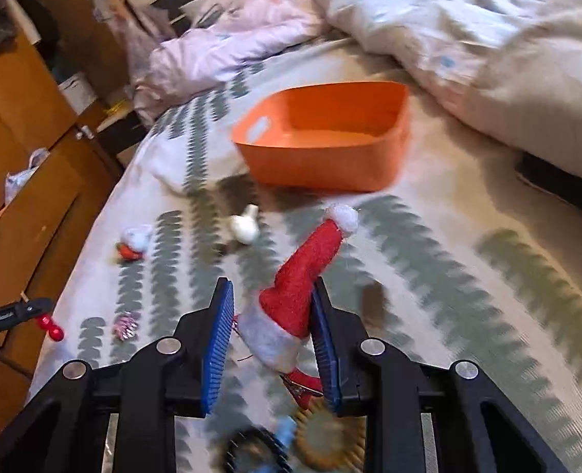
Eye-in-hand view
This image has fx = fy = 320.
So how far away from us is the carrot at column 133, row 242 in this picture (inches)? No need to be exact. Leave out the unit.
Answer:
16
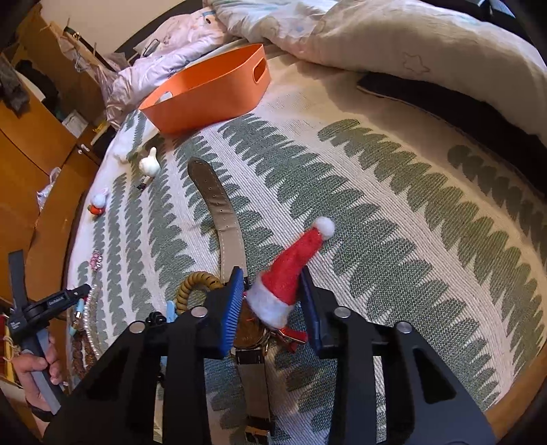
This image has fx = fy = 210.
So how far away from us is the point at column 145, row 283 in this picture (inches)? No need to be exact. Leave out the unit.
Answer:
7
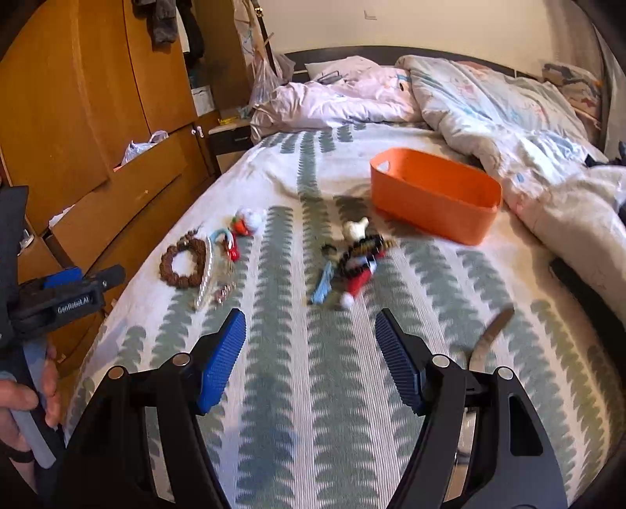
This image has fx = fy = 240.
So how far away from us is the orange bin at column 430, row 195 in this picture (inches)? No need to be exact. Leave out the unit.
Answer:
10
